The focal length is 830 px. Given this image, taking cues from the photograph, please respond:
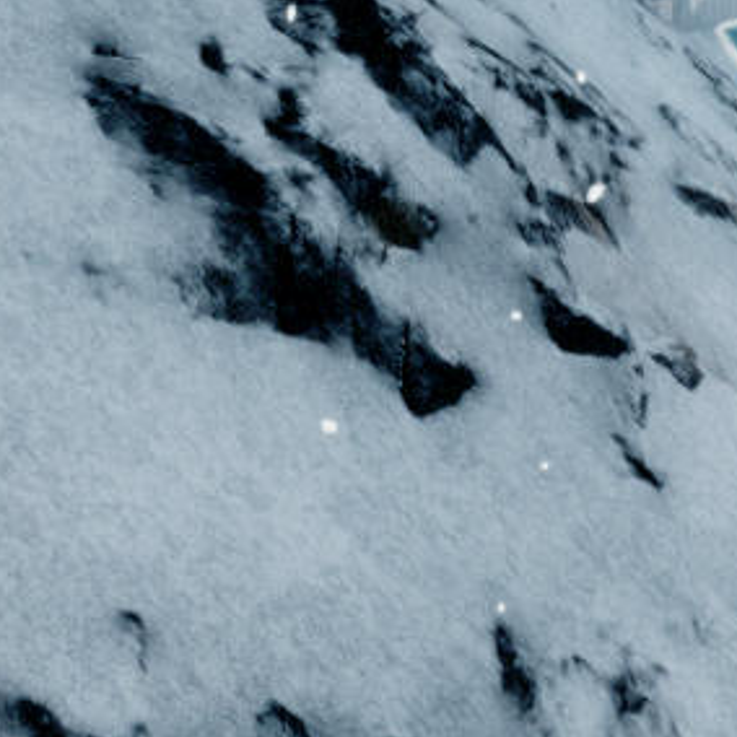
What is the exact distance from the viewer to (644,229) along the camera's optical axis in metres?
7.33

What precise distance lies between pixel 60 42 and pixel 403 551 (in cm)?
330

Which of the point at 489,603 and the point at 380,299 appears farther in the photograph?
the point at 380,299

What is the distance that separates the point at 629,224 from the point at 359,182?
296 cm

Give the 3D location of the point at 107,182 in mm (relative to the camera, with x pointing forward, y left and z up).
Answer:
(4125, 1364, 965)

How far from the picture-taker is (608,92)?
867 cm

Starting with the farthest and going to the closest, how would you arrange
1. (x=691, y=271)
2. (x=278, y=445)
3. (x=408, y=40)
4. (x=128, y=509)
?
(x=691, y=271) → (x=408, y=40) → (x=278, y=445) → (x=128, y=509)

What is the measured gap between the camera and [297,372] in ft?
14.1

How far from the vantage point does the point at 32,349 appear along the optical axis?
3.44 metres

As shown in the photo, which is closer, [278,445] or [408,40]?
[278,445]

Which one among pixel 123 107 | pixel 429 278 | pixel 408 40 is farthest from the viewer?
pixel 408 40

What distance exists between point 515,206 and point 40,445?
3827 mm

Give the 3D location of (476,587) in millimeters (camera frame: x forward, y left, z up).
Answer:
(4208, -489, -1062)

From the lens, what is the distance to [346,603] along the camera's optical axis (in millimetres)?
3722

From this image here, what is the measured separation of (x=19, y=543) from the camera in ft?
9.64

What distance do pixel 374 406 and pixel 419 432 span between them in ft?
0.94

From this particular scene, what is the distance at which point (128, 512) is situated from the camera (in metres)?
3.32

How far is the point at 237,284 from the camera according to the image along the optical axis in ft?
14.1

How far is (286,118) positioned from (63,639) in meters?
3.34

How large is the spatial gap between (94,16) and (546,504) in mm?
3802

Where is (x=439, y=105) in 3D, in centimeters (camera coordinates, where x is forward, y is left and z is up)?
(589, -46, 184)

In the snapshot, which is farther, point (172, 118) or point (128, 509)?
point (172, 118)

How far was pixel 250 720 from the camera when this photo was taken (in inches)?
122
